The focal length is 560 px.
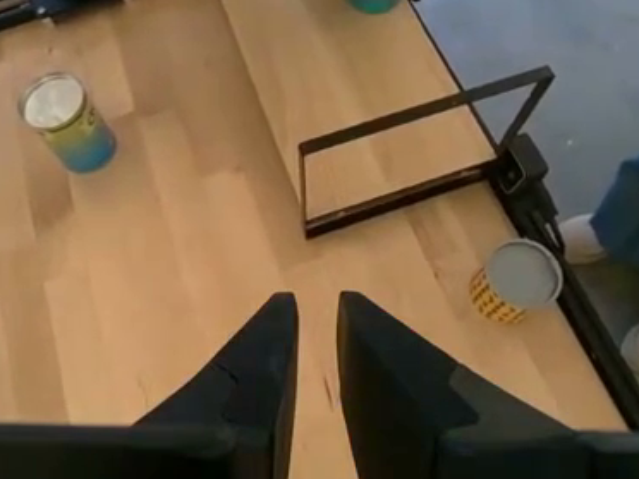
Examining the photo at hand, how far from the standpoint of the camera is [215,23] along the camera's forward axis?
2.241 feet

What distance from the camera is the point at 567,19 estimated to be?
178.2 cm

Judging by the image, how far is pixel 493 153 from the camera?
0.564 m

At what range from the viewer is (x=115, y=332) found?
21.16 inches

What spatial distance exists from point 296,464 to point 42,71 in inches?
21.52

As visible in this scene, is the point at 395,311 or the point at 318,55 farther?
the point at 318,55

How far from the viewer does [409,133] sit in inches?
22.51

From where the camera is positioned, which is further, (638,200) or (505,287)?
(638,200)

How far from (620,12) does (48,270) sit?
1884 mm

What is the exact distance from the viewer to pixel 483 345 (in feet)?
1.774

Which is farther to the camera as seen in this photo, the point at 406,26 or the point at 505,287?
the point at 406,26

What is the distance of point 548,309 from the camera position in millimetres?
556

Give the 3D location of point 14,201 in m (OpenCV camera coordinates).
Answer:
(-0.342, -0.042, 0.588)

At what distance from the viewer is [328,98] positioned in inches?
23.07

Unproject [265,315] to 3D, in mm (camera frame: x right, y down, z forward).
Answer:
(-9, 13, 93)

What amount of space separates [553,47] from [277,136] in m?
1.470

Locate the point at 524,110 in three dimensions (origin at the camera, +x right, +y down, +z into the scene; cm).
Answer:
(17.3, -11.0, 48.8)

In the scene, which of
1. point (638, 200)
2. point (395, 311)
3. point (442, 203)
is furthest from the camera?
point (638, 200)

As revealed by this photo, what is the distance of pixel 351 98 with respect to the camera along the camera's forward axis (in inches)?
23.09

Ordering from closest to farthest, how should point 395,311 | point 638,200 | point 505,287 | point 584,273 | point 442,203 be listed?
point 505,287, point 395,311, point 442,203, point 638,200, point 584,273

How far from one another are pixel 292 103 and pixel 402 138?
0.120 metres

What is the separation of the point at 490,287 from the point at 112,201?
394 millimetres

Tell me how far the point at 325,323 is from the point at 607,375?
256 mm
